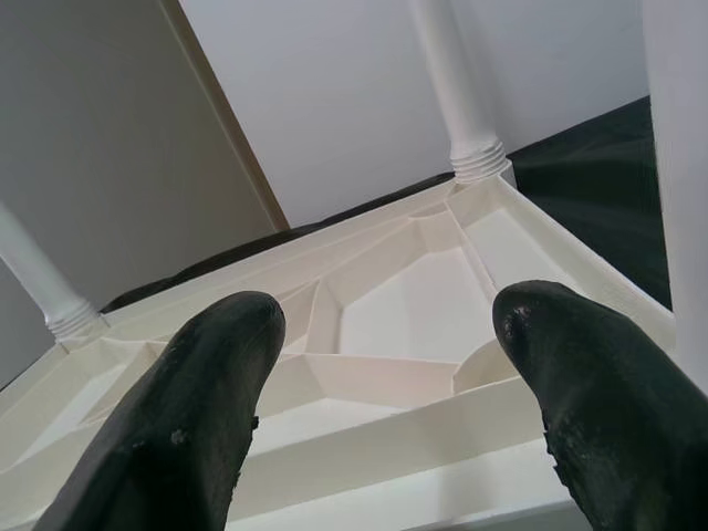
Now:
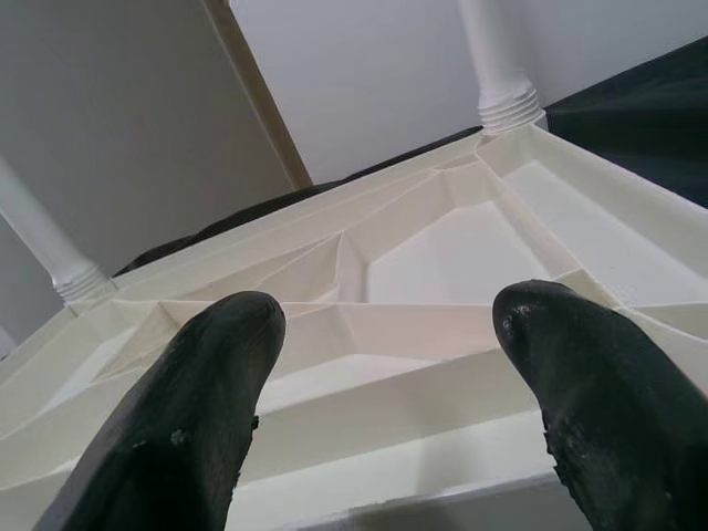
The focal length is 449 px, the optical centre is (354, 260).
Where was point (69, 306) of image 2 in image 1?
[60, 343]
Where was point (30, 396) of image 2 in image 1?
[28, 432]
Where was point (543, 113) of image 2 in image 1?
[509, 163]
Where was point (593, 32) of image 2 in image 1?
[548, 93]
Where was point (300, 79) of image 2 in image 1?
[286, 126]
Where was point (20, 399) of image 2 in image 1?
[18, 436]
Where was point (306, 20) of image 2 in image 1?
[292, 75]
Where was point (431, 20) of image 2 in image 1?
[406, 78]
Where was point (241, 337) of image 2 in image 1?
on the gripper
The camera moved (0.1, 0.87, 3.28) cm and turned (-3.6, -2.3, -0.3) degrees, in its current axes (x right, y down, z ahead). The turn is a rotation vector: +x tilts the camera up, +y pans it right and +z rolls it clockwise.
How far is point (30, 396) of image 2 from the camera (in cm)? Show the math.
In image 1: (28, 432)
Lens distortion: small
Without the rotation = (28, 432) rotated by (3.6, 2.3, 0.3) degrees = (60, 395)
Parallax in x = 60 - 30 = 30 px
Pixels from centre = 60 - 354 = -294 px
Depth = (focal length · move right - pixels from centre · move ahead) / parallax = (449 · 0.1 - (-294) · 3.28) / 30 = (44.9 - (-964.32)) / 30 = 1009.22 / 30 = 33.6 cm
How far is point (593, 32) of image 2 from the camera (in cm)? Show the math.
In image 1: (548, 93)
Lens distortion: small
Without the rotation = (548, 93) rotated by (3.6, 2.3, 0.3) degrees = (576, 58)
Parallax in y = 58 - 32 = 26 px
Pixels from centre = 58 - 260 = -202 px
Depth = (focal length · move down - pixels from centre · move ahead) / parallax = (449 · 0.87 - (-202) · 3.28) / 26 = (390.63 - (-662.56)) / 26 = 1053.19 / 26 = 40.5 cm
